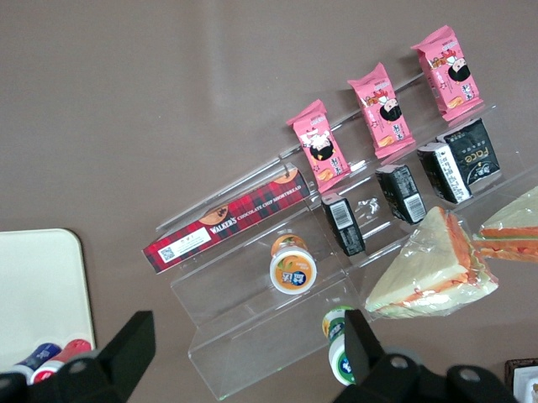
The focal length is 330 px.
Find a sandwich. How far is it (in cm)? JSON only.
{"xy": [438, 274], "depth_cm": 30.6}
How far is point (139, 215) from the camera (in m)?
0.55
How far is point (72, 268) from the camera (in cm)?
55.9
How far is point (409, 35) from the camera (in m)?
0.51
